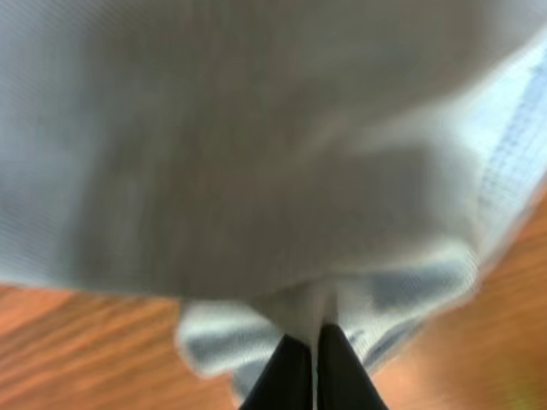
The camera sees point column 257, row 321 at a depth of 5.2 in.
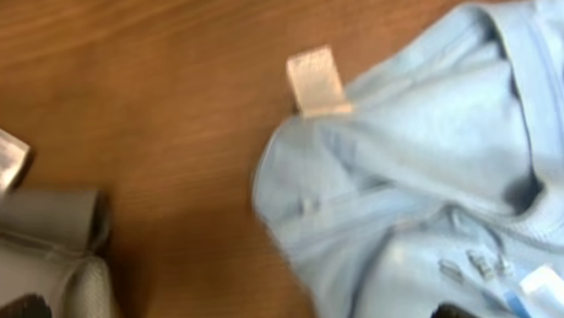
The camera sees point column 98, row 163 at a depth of 9.7 in.
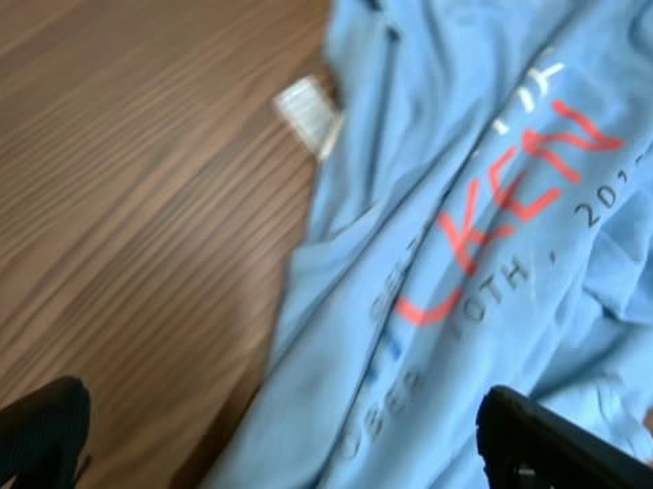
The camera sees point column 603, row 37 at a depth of 13.4 in.
